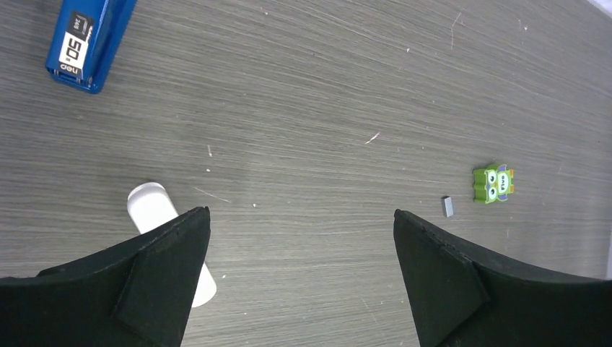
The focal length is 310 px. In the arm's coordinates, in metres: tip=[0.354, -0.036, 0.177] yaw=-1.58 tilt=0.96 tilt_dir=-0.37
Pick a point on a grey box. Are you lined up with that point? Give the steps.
Grey box: pixel (447, 202)
Spot straight below the gripper: (225, 194)
Gap right in the picture: about 0.299 m
Gap up in the picture: about -0.019 m
Picture right, in the arm's axes = (cos(yaw), sin(yaw)) = (cos(-1.58), sin(-1.58)) = (-0.009, -1.000)
Picture up, in the arm's axes = (-sin(yaw), cos(yaw)) = (1.000, -0.009)
Move = gap right * picture right + gap up * picture up = 0.299 * (-0.009, -1.000) + (-0.019) * (1.000, -0.009) = (-0.022, -0.299) m
Target = tip + move = (0.354, -0.036) + (-0.022, -0.299) = (0.332, -0.335) m
Distance to move = sqrt((-0.022)^2 + (-0.299)^2) = 0.300 m
Lined up (within 0.02 m)? 0.300 >= 0.02, so no
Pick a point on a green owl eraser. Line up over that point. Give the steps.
Green owl eraser: pixel (494, 186)
Spot straight below the gripper: (225, 194)
Gap right in the picture: about 0.382 m
Gap up in the picture: about 0.003 m
Picture right, in the arm's axes = (cos(yaw), sin(yaw)) = (cos(-1.58), sin(-1.58)) = (-0.009, -1.000)
Picture up, in the arm's axes = (-sin(yaw), cos(yaw)) = (1.000, -0.009)
Move = gap right * picture right + gap up * picture up = 0.382 * (-0.009, -1.000) + 0.003 * (1.000, -0.009) = (0.000, -0.382) m
Target = tip + move = (0.354, -0.036) + (0.000, -0.382) = (0.354, -0.418) m
Distance to move = sqrt(0.000^2 + (-0.382)^2) = 0.382 m
Lined up before the move (within 0.02 m)? 0.382 >= 0.02, so no
